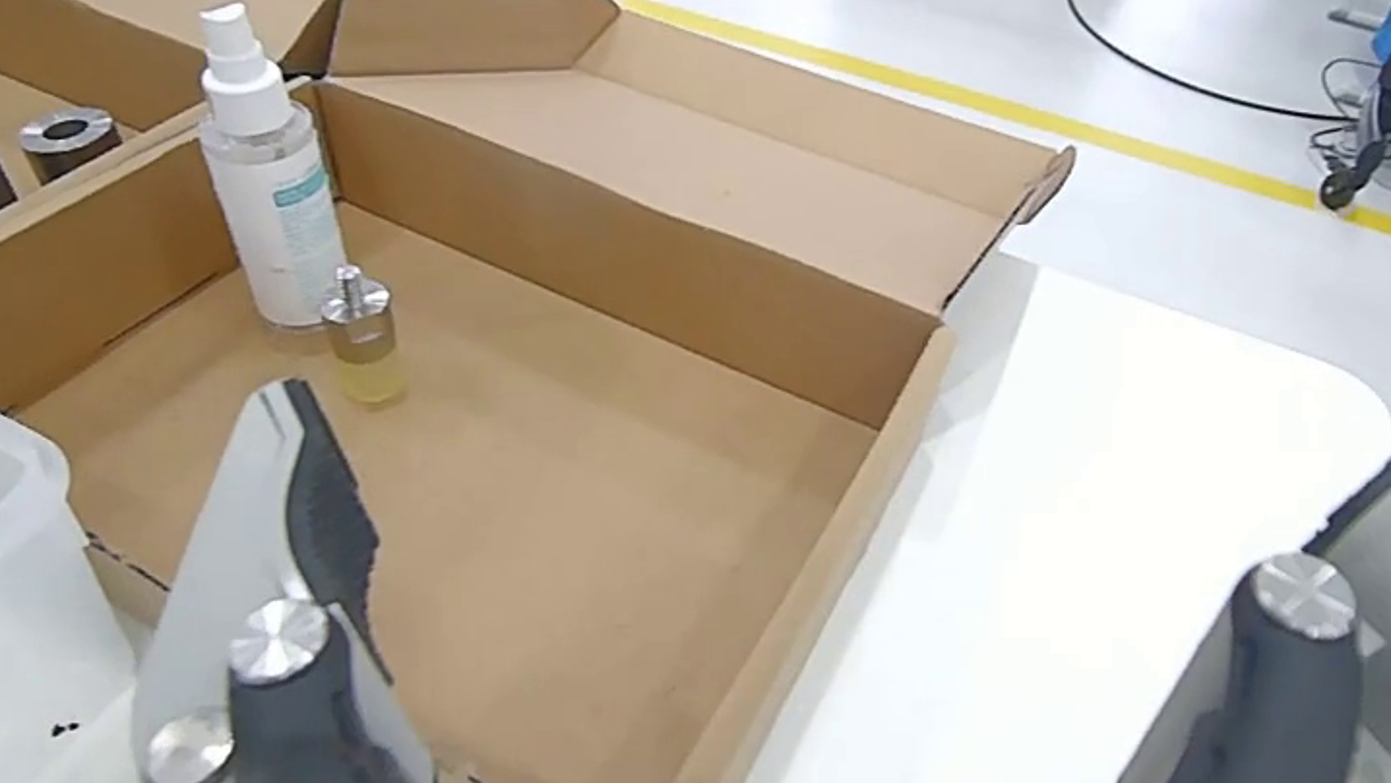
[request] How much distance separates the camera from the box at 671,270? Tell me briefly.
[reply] Depth: 16 inches.
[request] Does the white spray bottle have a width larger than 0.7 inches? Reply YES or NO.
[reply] YES
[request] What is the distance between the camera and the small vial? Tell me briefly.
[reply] Roughly 14 inches.
